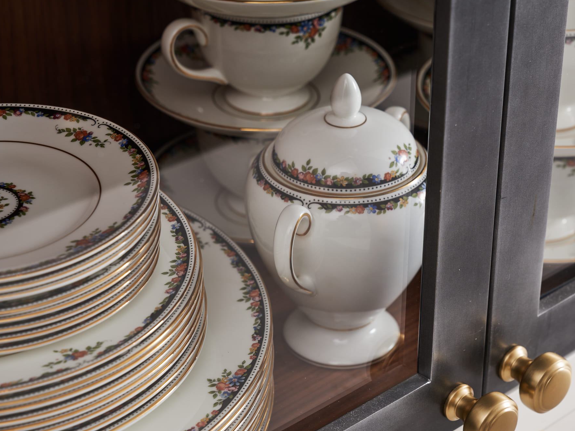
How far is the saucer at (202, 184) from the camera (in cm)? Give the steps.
Edges: (167, 143), (242, 245)
True size ≈ 7.1 cm
Apparent size = √((242 - 167)² + (245 - 143)²) = 127 px
Focal length ≈ 890 px
Distance = focal length × true size / apparent size = 890 × 7.1 / 127 = 49.8 cm
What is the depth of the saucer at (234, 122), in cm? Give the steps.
Edges: (138, 89), (396, 81)
True size ≈ 14.9 cm
Apparent size = √((396 - 138)² + (89 - 81)²) = 258 px
Distance = focal length × true size / apparent size = 890 × 14.9 / 258 = 51.4 cm
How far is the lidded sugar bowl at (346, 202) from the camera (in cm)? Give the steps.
Edges: (346, 73), (335, 368)
True size ≈ 14.8 cm
Apparent size = √((346 - 335)² + (368 - 73)²) = 295 px
Distance = focal length × true size / apparent size = 890 × 14.8 / 295 = 44.7 cm
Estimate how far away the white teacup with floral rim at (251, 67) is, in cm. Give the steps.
Edges: (161, 48), (335, 44)
True size ≈ 9.9 cm
Apparent size = √((335 - 161)² + (48 - 44)²) = 174 px
Distance = focal length × true size / apparent size = 890 × 9.9 / 174 = 50.6 cm
